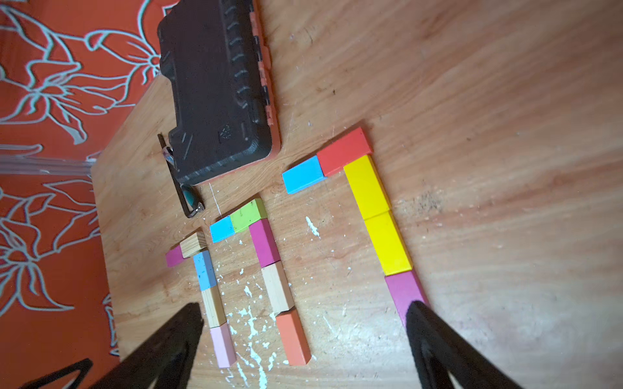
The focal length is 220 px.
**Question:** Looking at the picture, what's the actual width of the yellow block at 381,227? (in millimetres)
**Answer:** roughly 29 mm

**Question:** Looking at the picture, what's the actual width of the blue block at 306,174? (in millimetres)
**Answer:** roughly 30 mm

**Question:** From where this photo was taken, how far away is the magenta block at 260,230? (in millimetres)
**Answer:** roughly 321 mm

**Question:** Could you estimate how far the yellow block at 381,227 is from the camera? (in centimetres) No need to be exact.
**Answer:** roughly 23 cm

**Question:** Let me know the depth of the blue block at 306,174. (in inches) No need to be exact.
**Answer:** roughly 11 in

